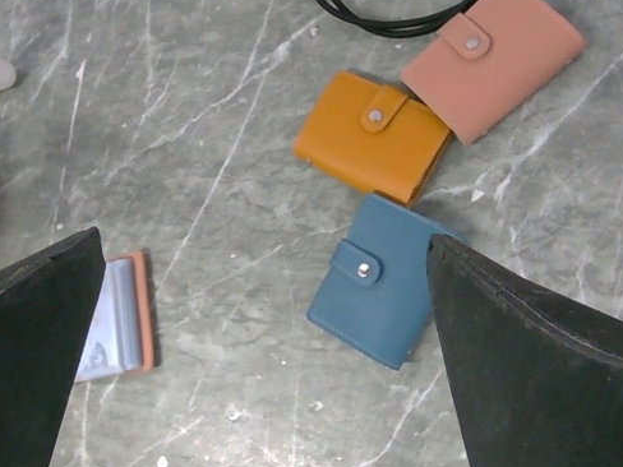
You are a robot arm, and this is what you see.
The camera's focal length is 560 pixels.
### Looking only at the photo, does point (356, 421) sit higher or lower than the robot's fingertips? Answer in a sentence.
Point (356, 421) is lower in the photo.

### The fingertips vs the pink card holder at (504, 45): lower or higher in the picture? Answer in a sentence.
In the picture, the fingertips appear lower than the pink card holder at (504, 45).

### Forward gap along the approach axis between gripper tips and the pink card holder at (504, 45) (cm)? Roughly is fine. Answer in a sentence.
That'd be 24 centimeters.

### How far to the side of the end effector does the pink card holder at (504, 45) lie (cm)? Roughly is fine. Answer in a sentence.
That's 16 centimeters right.

